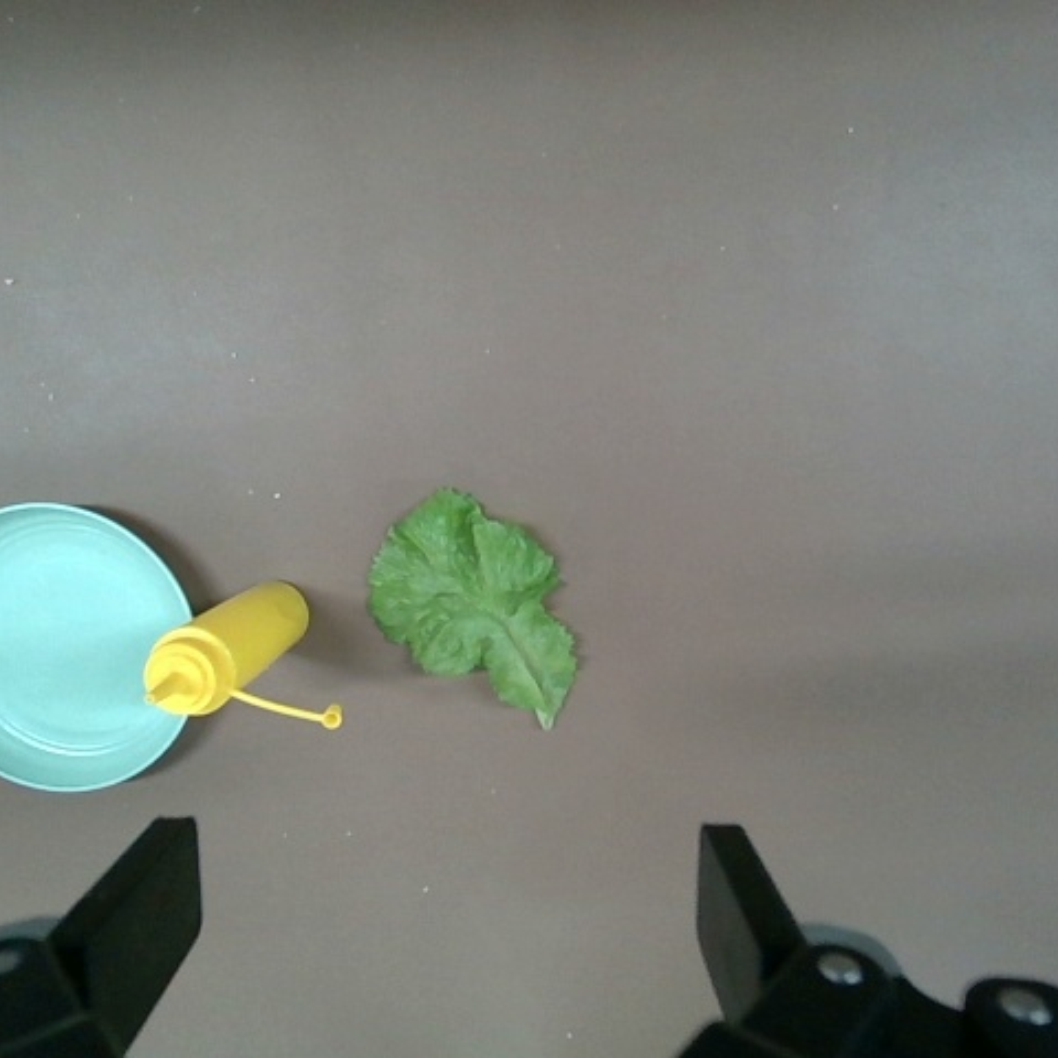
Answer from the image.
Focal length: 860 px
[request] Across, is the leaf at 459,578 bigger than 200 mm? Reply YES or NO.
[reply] NO.
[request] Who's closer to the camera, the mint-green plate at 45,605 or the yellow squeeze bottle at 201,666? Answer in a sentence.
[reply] The nearer to the camera, of the mint-green plate at 45,605 and the yellow squeeze bottle at 201,666, is the yellow squeeze bottle.
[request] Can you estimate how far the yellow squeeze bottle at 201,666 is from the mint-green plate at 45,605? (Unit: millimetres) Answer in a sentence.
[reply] A straight line from the mint-green plate at 45,605 to the yellow squeeze bottle at 201,666 would be 223 mm long.
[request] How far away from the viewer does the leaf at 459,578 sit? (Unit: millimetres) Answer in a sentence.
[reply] The camera sees the leaf at 459,578 at a depth of 556 mm.
